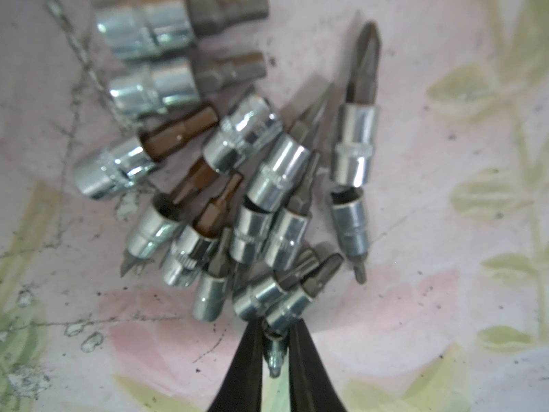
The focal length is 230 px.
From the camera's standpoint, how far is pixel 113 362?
0.107 meters

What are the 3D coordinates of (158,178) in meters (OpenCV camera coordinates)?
(-0.034, -0.008, 0.069)

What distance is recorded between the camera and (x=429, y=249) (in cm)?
8.0

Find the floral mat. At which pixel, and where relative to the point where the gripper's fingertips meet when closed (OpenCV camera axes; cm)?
[449,250], offset (6.0, -3.4, -1.6)

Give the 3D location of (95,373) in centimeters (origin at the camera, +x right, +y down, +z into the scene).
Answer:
(-8.4, 7.4, 11.1)

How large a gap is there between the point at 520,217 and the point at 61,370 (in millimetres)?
195

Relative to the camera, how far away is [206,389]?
117 mm

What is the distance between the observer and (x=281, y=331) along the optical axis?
8.6 cm

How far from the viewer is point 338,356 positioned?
106 mm

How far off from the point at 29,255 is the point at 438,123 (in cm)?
13.7

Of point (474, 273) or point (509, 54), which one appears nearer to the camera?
point (509, 54)

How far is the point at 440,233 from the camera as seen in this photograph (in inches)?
3.04

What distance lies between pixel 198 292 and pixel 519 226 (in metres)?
0.108

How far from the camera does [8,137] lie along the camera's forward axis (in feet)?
0.209

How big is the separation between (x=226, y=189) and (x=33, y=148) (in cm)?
5.6

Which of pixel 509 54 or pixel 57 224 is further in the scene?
pixel 57 224

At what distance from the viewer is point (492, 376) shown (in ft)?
0.368

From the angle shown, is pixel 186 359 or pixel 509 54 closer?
pixel 509 54
